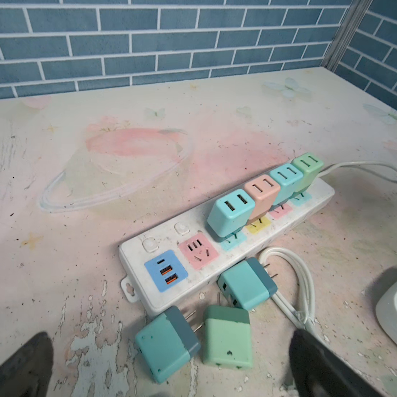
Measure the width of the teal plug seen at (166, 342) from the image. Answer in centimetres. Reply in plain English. Width-wise, the teal plug seen at (166, 342) comes in at 4.7 centimetres.
